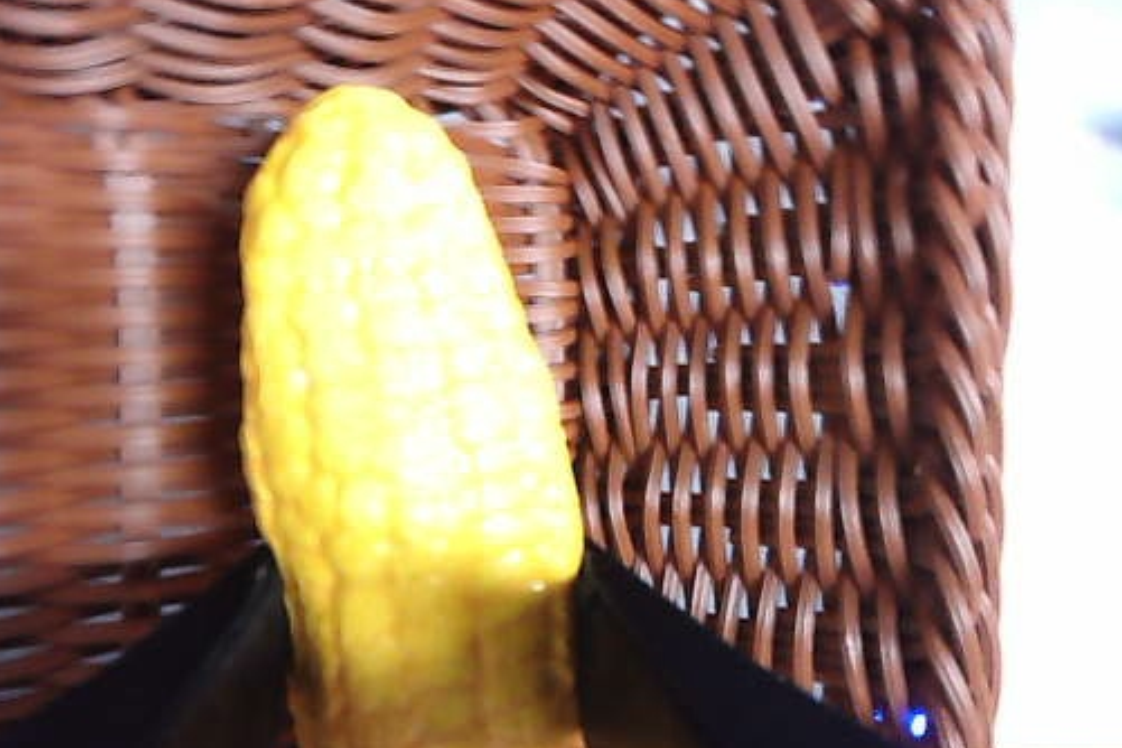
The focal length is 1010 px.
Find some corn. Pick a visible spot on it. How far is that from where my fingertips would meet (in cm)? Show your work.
Where the fingertips would meet: at (428, 572), depth ≈ 13.3 cm
Corn: at (401, 433), depth ≈ 11.6 cm
Forward = object depth − fingertip depth = 11.6 − 13.3 = -1.7 cm
Right of the fingertips ≈ -0.3 cm
Down from the fingertips ≈ -1.9 cm
Total distance = √(forward² + right² + down²) = √((-1.7)² + (-0.3)² + (-1.9)²) = 2.6 cm
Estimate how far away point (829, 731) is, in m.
0.084
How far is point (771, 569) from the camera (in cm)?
16.8
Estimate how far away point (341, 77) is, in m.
0.157
